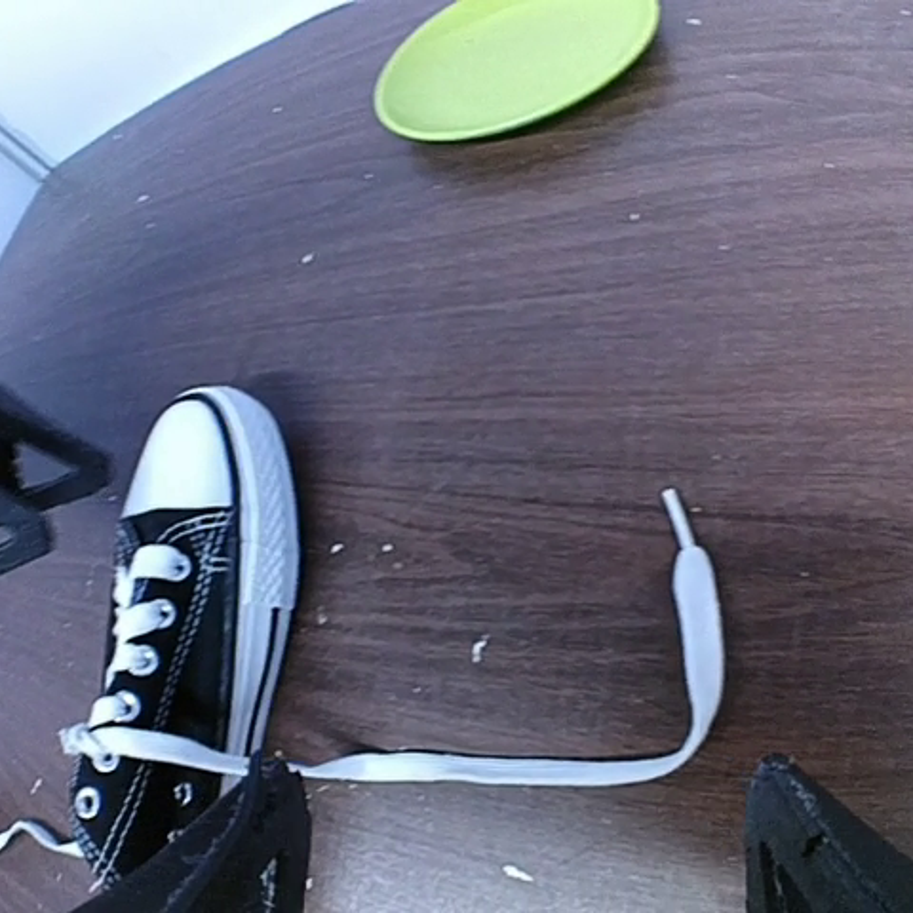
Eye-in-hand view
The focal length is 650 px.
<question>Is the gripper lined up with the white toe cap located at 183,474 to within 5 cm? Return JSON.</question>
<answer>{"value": false}</answer>
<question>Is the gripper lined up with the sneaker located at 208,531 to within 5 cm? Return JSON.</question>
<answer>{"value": false}</answer>
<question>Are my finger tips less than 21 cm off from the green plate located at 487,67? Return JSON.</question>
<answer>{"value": false}</answer>
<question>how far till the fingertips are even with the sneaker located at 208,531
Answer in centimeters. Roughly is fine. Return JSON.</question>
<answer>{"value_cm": 11}</answer>
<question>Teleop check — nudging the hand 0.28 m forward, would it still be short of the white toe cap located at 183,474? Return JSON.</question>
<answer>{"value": false}</answer>
